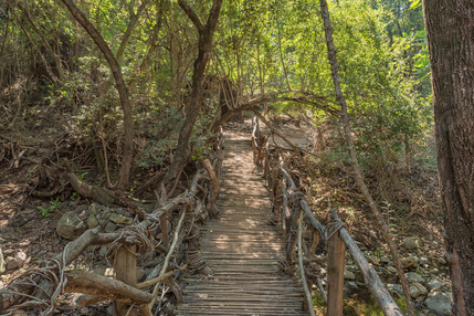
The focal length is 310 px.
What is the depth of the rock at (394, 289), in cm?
625.8
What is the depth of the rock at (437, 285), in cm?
631.6
